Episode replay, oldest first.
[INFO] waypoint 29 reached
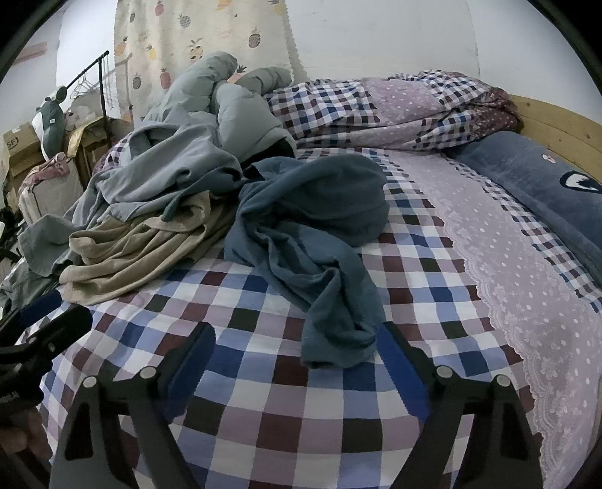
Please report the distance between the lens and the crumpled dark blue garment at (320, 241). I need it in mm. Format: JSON {"estimate_mm": 206}
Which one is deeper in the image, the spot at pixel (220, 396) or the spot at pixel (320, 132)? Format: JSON {"estimate": "spot at pixel (320, 132)"}
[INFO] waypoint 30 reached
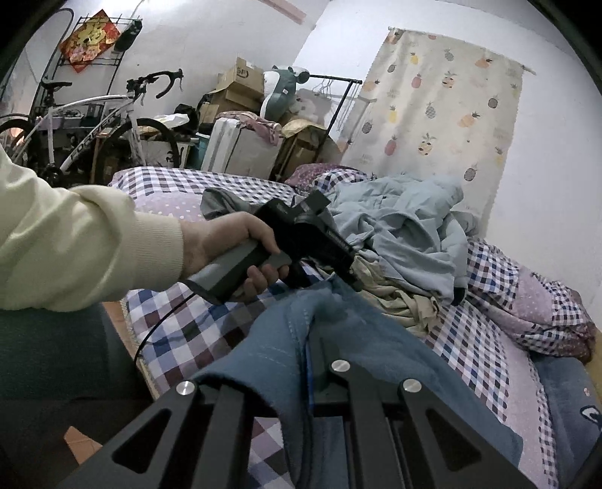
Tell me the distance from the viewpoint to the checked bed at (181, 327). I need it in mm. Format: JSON {"estimate_mm": 270}
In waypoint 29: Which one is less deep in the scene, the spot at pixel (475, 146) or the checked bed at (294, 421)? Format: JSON {"estimate": "checked bed at (294, 421)"}
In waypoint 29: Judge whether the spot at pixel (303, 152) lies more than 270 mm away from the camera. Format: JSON {"estimate": true}
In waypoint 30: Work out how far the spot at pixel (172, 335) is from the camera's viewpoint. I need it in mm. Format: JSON {"estimate_mm": 261}
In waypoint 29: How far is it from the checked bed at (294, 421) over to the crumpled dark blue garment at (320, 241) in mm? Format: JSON {"estimate_mm": 148}
